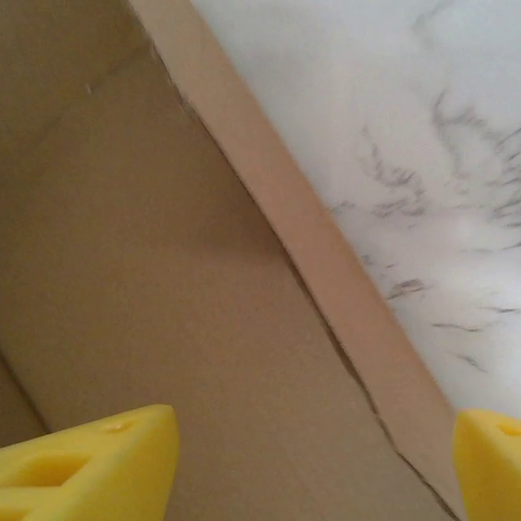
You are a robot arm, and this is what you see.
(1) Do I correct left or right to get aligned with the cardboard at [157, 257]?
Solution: left
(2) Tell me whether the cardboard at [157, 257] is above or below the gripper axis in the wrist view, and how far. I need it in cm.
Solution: up by 0.5
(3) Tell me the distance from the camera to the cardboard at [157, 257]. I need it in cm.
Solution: 16.6
